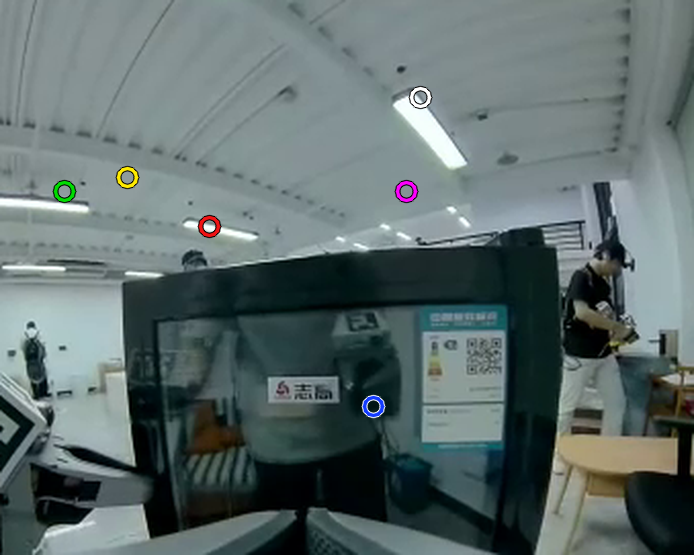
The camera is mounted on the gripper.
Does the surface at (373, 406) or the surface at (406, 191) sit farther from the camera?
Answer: surface at (406, 191)
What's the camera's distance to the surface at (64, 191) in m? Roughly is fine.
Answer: 2.9
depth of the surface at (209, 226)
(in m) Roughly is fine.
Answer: 4.0
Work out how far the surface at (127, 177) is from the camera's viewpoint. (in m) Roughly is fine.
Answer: 3.0
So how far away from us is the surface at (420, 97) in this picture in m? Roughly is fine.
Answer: 2.1
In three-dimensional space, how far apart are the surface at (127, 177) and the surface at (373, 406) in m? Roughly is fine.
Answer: 3.9
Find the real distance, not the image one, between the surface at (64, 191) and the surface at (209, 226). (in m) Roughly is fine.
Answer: 1.9
